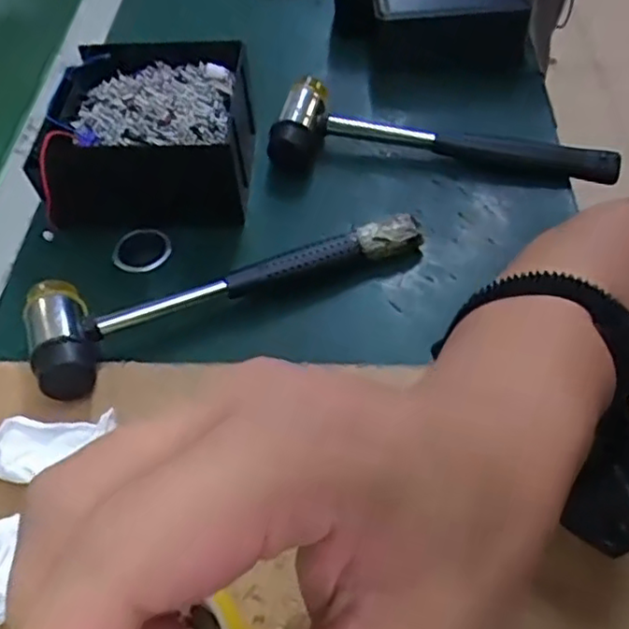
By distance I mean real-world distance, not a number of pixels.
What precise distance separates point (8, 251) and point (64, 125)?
96 mm

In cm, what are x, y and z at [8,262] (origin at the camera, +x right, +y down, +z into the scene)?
(-21.0, -3.6, 45.7)

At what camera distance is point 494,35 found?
1.770 ft

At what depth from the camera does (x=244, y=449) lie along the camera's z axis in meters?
0.117

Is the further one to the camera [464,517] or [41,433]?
[41,433]

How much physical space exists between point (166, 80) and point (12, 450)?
281 mm

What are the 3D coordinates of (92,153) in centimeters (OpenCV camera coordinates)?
(-14.6, -10.6, 43.5)

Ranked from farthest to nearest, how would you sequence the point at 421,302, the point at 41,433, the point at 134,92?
the point at 134,92, the point at 421,302, the point at 41,433

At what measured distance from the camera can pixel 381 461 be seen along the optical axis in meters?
0.122

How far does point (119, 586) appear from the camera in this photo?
4.22 inches

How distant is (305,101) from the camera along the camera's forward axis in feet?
1.639

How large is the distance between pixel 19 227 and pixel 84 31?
12.13 inches

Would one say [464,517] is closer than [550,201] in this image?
Yes

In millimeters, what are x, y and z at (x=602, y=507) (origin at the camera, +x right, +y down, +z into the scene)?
(114, 76, 251)

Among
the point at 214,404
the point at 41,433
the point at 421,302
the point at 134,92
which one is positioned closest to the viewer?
the point at 214,404

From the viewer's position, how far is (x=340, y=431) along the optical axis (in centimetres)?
12.1

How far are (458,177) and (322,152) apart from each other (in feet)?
0.349

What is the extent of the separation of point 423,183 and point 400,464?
0.390 meters

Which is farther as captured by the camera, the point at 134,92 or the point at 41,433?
the point at 134,92

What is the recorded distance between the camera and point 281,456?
11.7cm

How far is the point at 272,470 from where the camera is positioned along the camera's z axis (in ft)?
0.378

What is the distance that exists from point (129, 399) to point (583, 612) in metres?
0.266

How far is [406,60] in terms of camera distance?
59.0 centimetres
